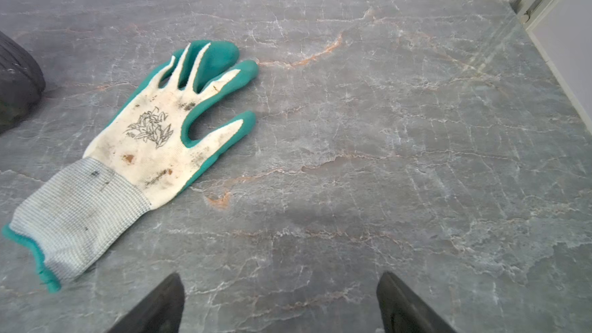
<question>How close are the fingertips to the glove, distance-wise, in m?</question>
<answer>~0.142 metres</answer>
